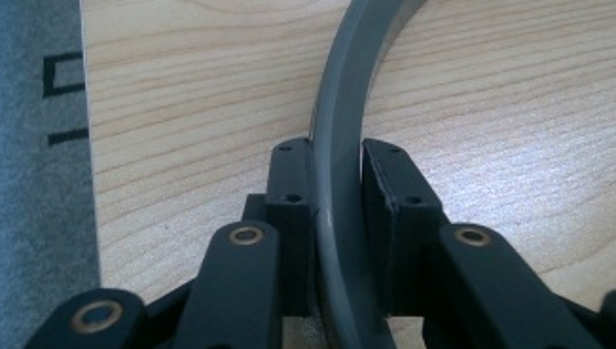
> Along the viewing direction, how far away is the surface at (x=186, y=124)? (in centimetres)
12.1 centimetres
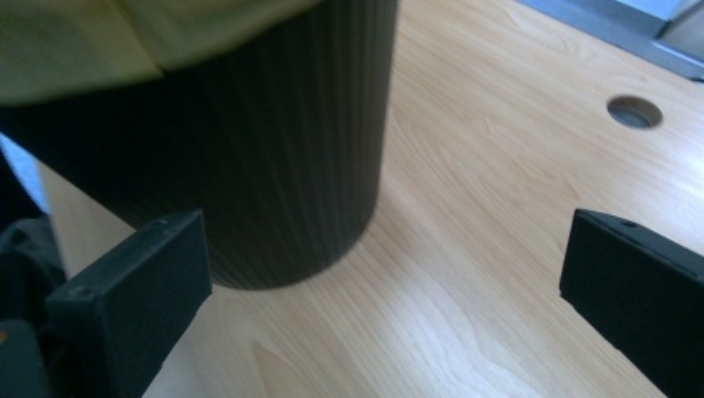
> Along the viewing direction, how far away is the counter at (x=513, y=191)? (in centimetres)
31.7 centimetres
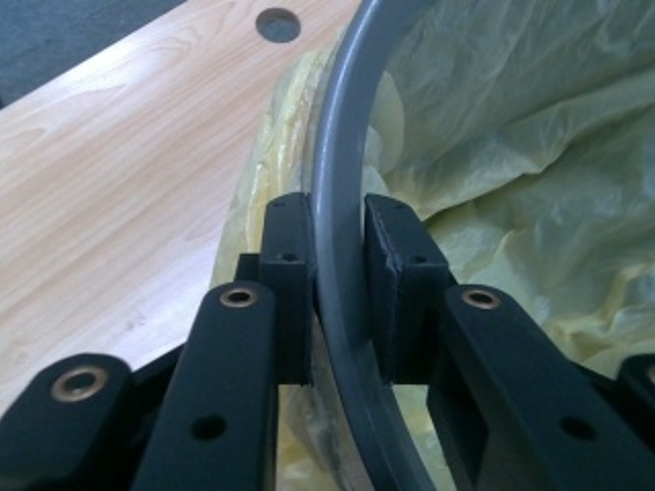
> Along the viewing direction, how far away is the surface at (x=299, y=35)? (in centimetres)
47.7 centimetres
